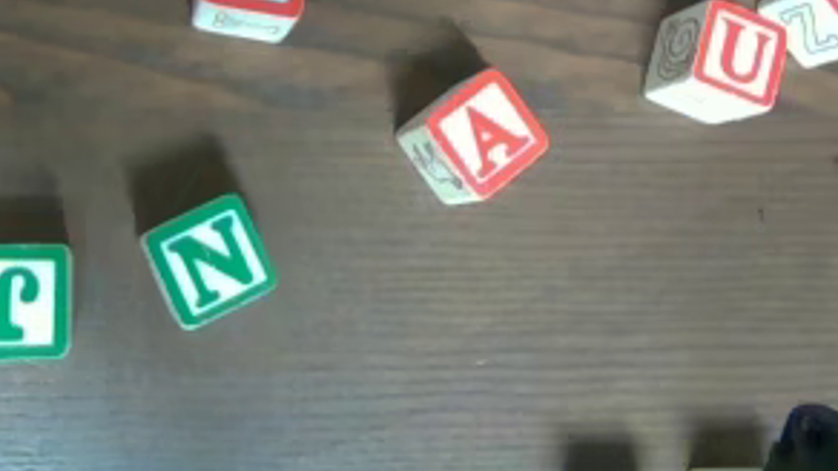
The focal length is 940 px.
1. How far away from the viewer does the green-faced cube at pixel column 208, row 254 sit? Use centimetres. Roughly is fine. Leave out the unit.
26
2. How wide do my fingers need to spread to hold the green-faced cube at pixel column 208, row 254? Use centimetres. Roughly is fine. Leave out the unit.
3
